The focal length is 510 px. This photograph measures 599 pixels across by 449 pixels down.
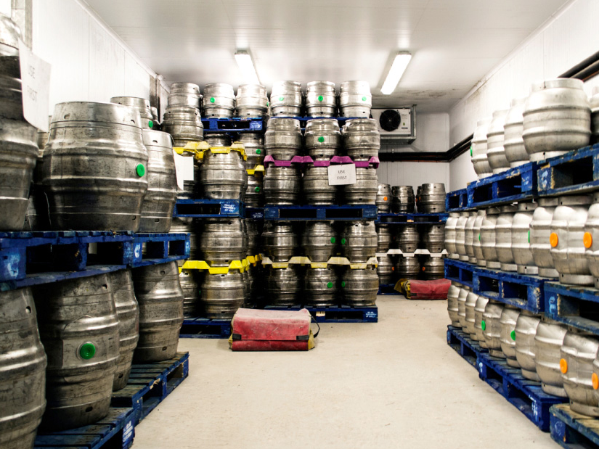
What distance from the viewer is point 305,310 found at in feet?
21.5

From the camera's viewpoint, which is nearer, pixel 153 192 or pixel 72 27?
pixel 153 192

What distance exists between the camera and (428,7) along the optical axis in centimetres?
718

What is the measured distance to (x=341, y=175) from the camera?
7.54 metres

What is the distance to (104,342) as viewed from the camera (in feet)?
9.96

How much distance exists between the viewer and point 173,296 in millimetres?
4461

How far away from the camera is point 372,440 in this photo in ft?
11.0

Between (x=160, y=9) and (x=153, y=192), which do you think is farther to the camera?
(x=160, y=9)

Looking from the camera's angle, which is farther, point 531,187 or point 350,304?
point 350,304

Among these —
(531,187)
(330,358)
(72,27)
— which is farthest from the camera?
(72,27)

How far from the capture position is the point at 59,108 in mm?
3252

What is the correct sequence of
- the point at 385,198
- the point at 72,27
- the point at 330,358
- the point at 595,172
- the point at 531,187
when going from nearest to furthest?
the point at 595,172 → the point at 531,187 → the point at 330,358 → the point at 72,27 → the point at 385,198

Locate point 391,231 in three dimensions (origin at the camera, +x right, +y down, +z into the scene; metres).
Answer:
(2.20, 0.15, 11.90)

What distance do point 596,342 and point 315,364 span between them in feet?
9.60

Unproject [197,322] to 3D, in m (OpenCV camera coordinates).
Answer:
(-1.32, 1.28, 6.74)

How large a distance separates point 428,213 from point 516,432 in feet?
27.1

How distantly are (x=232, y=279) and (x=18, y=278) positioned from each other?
4678 mm

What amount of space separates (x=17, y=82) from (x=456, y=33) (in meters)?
7.45

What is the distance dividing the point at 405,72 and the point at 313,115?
2.59 m

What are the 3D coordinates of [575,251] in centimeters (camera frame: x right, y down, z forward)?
(171, 17, 304)

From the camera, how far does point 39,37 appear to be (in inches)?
236

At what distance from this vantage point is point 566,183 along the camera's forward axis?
132 inches

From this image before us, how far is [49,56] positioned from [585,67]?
656 cm
